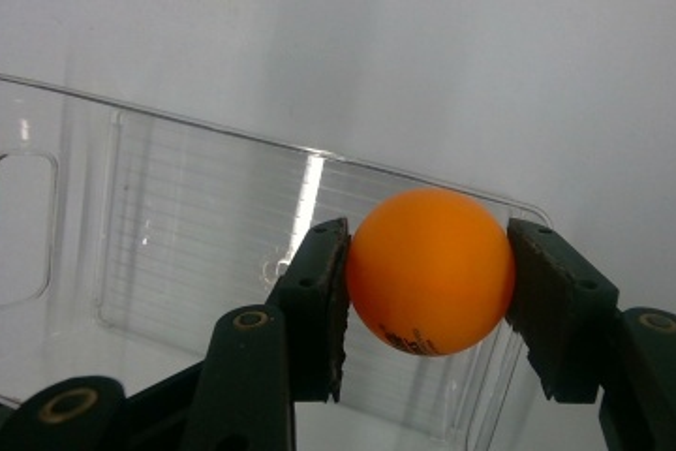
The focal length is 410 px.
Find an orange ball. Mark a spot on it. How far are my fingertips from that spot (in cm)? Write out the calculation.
Where the fingertips would meet: pixel (427, 252), depth ≈ 11.4 cm
Orange ball: pixel (429, 267), depth ≈ 7.6 cm
Ahead = object depth - fingertip depth = 7.6 - 11.4 = -3.8 cm
Right of the fingertips ≈ -0.3 cm
Down from the fingertips ≈ 0.0 cm
Straight-line distance = √(ahead² + right² + down²) = √((-3.8)² + (-0.3)² + 0.0²) = 3.8 cm
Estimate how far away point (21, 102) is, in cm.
27.4
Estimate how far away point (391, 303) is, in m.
0.08
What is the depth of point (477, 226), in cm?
8.4
